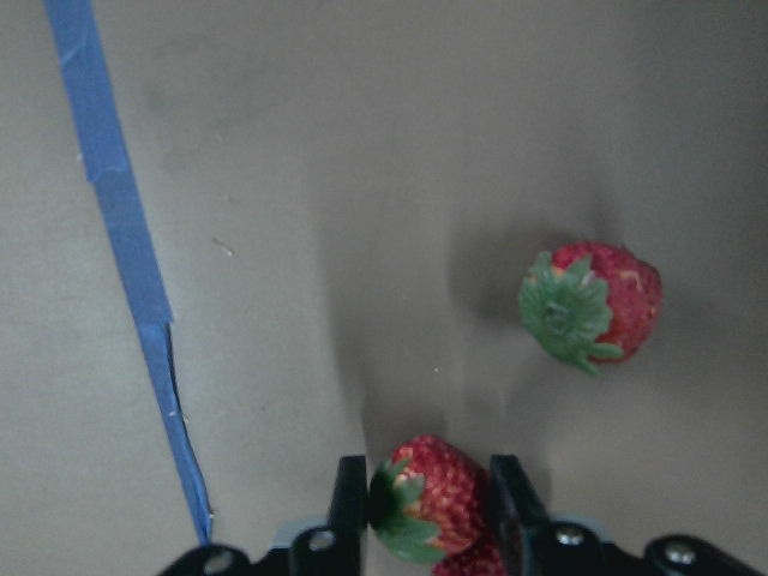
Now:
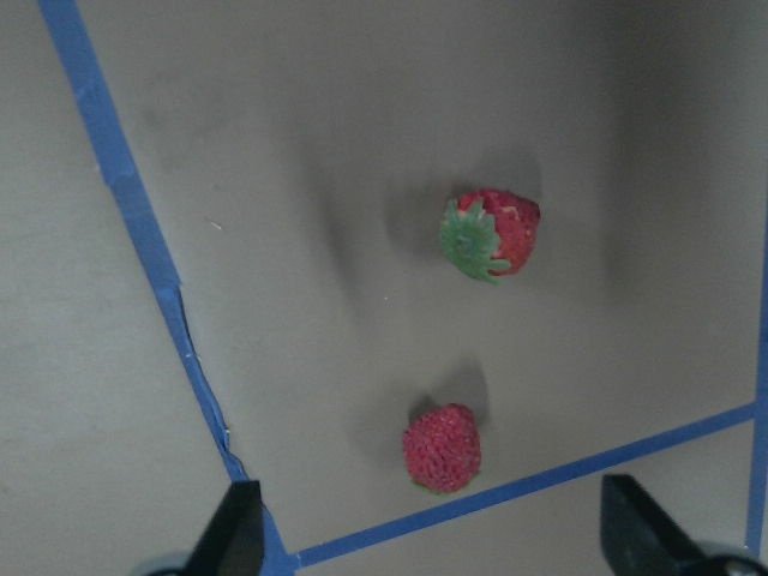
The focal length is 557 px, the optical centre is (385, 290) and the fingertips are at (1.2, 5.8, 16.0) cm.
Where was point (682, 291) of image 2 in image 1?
out of view
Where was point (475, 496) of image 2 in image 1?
out of view
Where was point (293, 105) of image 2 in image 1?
[344, 101]
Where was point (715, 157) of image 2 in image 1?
out of view
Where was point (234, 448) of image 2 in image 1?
[218, 538]
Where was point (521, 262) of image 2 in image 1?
[634, 349]
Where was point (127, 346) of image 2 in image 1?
[96, 392]
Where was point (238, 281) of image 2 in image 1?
[246, 325]
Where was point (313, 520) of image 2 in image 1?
out of view
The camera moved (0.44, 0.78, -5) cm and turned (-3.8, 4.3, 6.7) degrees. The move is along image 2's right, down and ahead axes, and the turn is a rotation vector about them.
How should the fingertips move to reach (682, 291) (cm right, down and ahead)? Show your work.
Same point in image 1: out of view, so can't triangulate
Depth by eye ~ 23.2 cm
Right of the camera = (x - centre x) * depth / focal length = (682 - 385) * 23.2 / 557 = 12.4 cm
Down from the camera = (y - centre y) * depth / focal length = (291 - 290) * 23.2 / 557 = 0.0 cm
From the fingertips = (right, down, depth) - fingertips = (12.4, 0.0, 23.2) - (1.2, 5.8, 16.0) = (11.2, -5.8, 7.2) cm
Would closing now pinch that exact spot? no
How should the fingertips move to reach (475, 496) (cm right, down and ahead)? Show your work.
Same point in image 1: out of view, so can't triangulate
Depth by eye ~ 25.2 cm
Right of the camera = (x - centre x) * depth / focal length = (475 - 385) * 25.2 / 557 = 4.1 cm
Down from the camera = (y - centre y) * depth / focal length = (496 - 290) * 25.2 / 557 = 9.3 cm
From the fingertips = (right, down, depth) - fingertips = (4.1, 9.3, 25.2) - (1.2, 5.8, 16.0) = (2.9, 3.5, 9.2) cm
Would closing now pinch that exact spot? no
